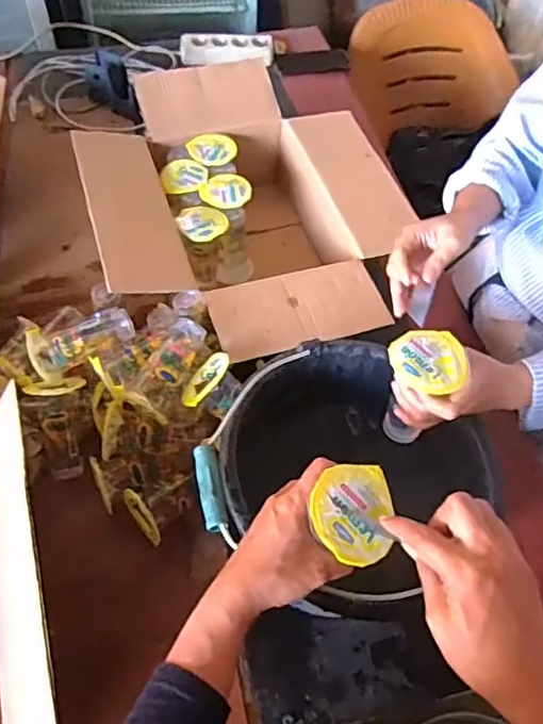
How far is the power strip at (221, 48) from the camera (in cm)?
134.2
